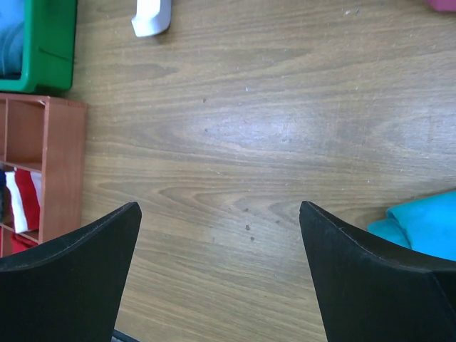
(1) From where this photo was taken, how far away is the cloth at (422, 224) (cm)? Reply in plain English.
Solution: The cloth at (422, 224) lies at roughly 16.9cm from the camera.
